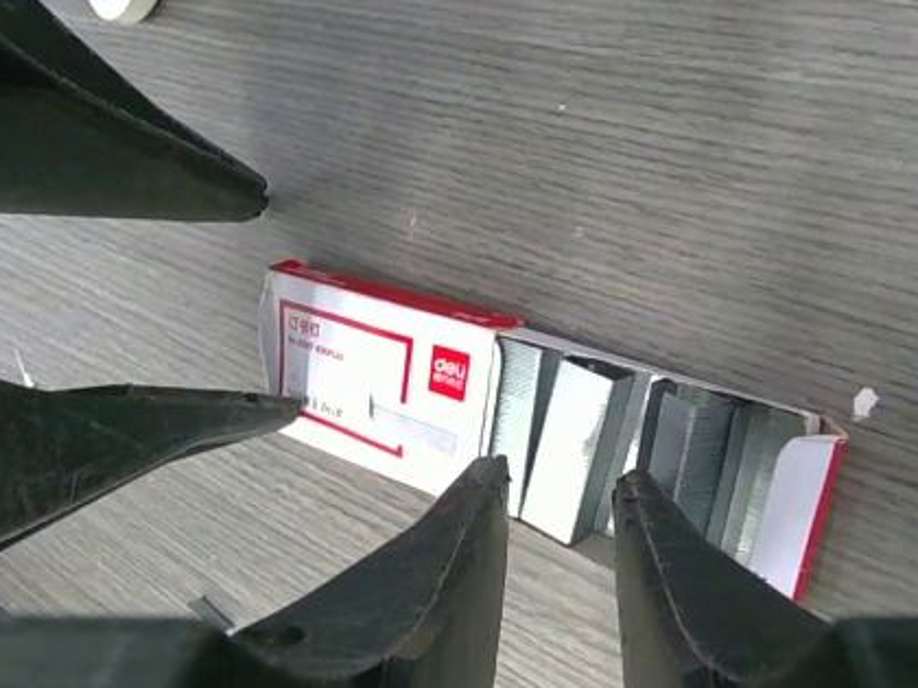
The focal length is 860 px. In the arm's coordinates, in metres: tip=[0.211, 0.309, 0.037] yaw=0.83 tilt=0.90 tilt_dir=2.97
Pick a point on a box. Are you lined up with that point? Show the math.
Box: pixel (412, 383)
Spot straight below the gripper: (595, 470)
Offset right in the picture: about -0.043 m
Offset up in the picture: about 0.013 m
Picture right, in the arm's axes = (cos(yaw), sin(yaw)) = (cos(0.83), sin(0.83)) = (0.675, 0.738)
Picture up, in the arm's axes = (-sin(yaw), cos(yaw)) = (-0.738, 0.675)
Move = offset right * picture right + offset up * picture up = -0.043 * (0.675, 0.738) + 0.013 * (-0.738, 0.675) = (-0.039, -0.023) m
Target = tip + move = (0.211, 0.309) + (-0.039, -0.023) = (0.172, 0.286) m
Distance to move = sqrt((-0.039)^2 + (-0.023)^2) = 0.045 m
Lined up (within 0.02 m)? 0.045 >= 0.02, so no
